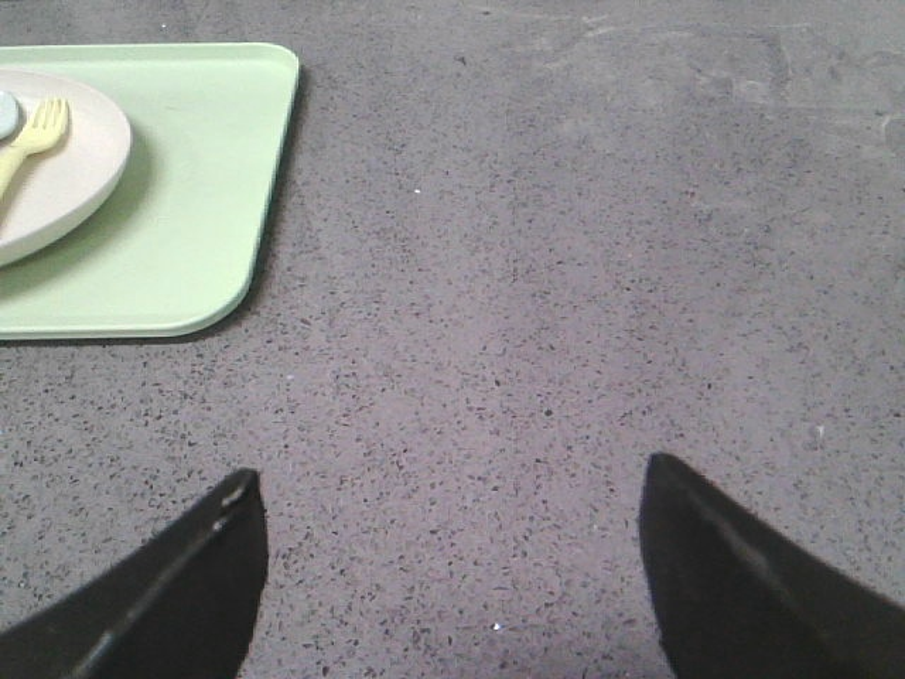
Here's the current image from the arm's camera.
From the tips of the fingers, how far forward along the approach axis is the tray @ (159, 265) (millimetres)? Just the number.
251
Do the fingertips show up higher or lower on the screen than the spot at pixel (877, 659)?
higher
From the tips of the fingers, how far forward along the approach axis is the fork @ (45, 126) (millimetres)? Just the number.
351
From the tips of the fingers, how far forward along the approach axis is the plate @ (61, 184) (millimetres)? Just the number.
305
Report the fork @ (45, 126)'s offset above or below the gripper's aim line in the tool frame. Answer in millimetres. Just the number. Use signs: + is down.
-32
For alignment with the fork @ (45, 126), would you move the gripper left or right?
left
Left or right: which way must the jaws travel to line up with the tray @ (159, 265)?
left
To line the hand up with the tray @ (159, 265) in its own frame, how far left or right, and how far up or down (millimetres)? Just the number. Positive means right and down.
[-154, 28]
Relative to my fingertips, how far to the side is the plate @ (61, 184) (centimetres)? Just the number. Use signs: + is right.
-22.7
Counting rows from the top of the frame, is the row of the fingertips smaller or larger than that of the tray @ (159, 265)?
larger
